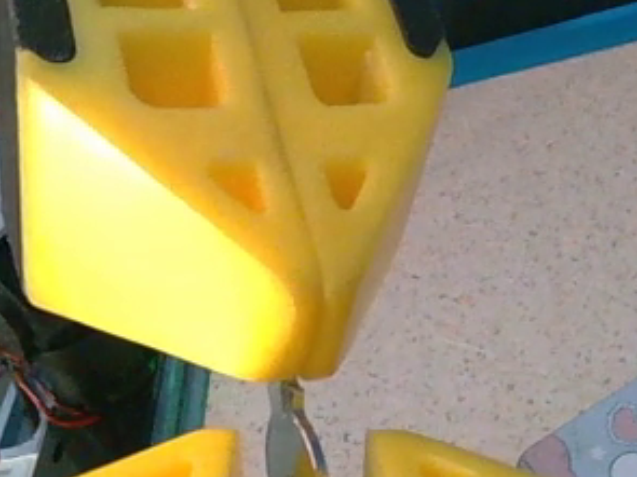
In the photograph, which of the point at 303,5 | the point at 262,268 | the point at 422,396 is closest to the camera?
the point at 262,268

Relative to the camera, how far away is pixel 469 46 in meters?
0.752

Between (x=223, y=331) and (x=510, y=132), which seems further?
(x=510, y=132)

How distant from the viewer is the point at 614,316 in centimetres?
48.3

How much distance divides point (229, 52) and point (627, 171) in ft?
1.705

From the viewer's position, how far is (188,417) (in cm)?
52.0

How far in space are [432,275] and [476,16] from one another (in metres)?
0.295

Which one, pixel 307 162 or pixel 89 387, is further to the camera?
pixel 89 387

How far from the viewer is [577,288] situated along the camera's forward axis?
1.655 feet

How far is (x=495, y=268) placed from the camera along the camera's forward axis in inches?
21.06

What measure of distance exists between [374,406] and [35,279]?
0.405 metres

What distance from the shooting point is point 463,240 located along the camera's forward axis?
0.561 meters

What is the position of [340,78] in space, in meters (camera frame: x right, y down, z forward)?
(0.003, -0.019, 0.099)

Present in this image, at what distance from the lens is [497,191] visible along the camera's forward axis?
23.09 inches

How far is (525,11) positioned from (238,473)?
0.704 meters

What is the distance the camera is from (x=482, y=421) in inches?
18.08

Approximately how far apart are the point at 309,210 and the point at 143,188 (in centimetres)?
1.7

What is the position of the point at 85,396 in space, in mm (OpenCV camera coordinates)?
(-138, 93, 506)

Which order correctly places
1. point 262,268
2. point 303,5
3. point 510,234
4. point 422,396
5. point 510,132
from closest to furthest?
point 262,268 < point 303,5 < point 422,396 < point 510,234 < point 510,132

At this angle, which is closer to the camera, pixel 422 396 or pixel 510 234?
pixel 422 396

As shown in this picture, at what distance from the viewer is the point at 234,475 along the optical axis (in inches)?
3.36

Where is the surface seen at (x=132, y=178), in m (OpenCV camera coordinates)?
(-0.018, -0.006, 0.082)
